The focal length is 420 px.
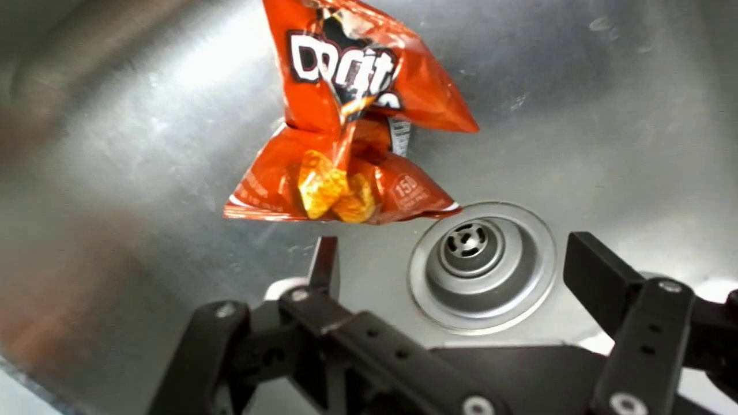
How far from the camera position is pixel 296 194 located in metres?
0.19

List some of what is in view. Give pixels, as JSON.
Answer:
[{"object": "packet", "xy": [311, 109]}]

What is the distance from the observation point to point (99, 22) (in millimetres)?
220

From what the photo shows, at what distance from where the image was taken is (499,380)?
8.5cm

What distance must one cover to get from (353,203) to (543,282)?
7.76 inches

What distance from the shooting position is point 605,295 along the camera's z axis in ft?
0.44

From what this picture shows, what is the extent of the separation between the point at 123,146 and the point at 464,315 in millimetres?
263

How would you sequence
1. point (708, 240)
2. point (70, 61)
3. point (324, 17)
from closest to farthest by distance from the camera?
point (324, 17) < point (70, 61) < point (708, 240)

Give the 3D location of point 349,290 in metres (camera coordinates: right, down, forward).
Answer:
(-0.016, 0.058, 0.300)

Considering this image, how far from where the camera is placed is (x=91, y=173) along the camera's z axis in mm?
252

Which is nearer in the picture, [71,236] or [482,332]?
[71,236]

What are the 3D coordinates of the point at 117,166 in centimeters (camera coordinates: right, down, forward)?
(-15.3, -2.5, 25.5)

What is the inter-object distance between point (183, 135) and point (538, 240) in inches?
9.83

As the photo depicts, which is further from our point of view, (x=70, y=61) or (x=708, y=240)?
(x=708, y=240)

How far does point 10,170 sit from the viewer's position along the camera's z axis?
0.786ft

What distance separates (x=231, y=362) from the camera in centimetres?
9.3

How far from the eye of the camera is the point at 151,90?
0.794 feet

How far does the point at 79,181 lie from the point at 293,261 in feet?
0.45
